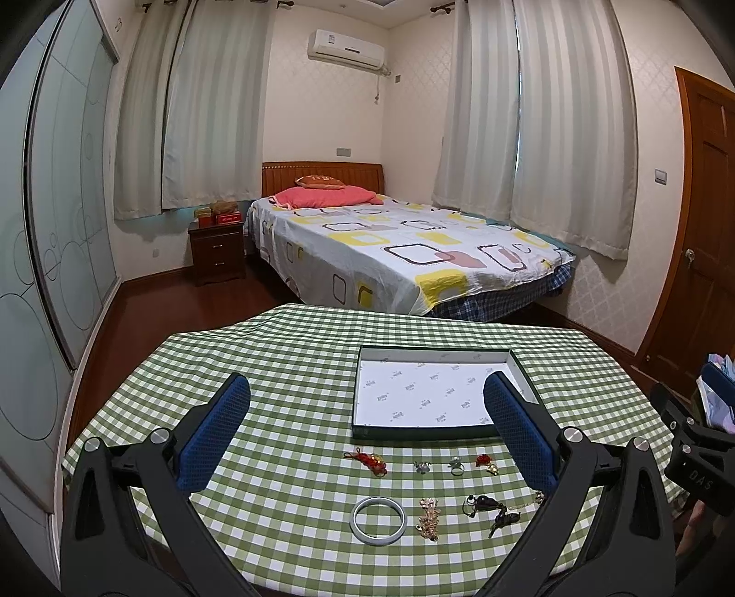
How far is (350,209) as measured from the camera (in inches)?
83.08

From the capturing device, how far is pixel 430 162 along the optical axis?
2.443 m

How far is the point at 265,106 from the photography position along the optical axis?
2.080 m

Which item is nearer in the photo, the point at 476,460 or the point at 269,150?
the point at 476,460

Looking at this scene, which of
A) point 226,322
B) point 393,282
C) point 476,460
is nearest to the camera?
point 476,460

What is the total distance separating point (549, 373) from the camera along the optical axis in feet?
1.731

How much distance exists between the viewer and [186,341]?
22.27 inches

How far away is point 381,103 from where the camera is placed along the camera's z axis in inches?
106.37

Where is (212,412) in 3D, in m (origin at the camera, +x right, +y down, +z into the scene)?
(-0.053, 0.040, 0.081)

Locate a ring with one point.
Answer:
(457,469)

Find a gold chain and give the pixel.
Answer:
(428, 519)

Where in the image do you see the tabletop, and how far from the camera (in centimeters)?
[294,368], 53.7 centimeters

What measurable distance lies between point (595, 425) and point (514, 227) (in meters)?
1.806

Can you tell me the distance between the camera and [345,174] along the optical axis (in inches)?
109.36

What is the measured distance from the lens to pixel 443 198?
7.591ft

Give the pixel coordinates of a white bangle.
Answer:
(379,520)

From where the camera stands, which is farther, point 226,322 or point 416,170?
point 416,170

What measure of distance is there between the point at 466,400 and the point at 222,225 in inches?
83.58

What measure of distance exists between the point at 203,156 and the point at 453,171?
82.92 inches

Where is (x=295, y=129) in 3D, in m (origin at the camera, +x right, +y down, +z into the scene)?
(-0.705, -1.623, 2.345)

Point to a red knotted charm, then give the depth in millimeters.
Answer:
(368, 460), 345 millimeters

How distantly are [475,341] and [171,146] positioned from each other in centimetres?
245.7
